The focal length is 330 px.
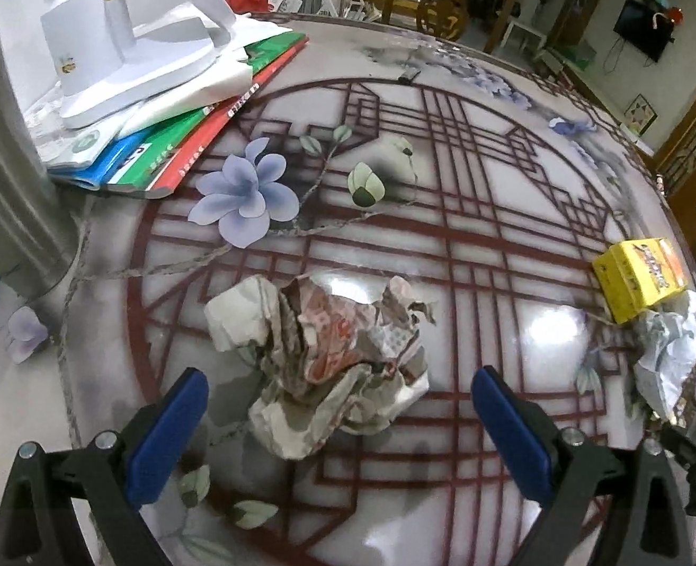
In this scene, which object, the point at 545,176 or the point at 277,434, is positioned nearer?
the point at 277,434

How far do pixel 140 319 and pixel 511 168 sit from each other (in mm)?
309

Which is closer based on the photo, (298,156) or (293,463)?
(293,463)

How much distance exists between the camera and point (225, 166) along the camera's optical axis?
20.7cm

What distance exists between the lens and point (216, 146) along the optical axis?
21.5cm

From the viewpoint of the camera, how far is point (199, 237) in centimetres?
17.6

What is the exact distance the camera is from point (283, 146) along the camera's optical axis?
0.224m

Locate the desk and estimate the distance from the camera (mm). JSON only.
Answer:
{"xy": [449, 539], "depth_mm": 117}

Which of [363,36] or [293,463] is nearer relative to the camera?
[293,463]

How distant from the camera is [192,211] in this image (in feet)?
0.604

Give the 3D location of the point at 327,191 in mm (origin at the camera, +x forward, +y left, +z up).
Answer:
(207, 14, 60)

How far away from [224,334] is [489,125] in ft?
1.067

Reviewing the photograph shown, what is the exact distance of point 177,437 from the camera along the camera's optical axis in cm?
8.1

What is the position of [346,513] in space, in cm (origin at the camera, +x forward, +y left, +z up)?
(12.0, 0.0, -10.4)

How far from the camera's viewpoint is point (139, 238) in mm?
169

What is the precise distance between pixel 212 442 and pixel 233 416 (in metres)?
0.017

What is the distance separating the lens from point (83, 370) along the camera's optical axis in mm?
126

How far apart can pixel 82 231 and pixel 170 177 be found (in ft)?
0.247
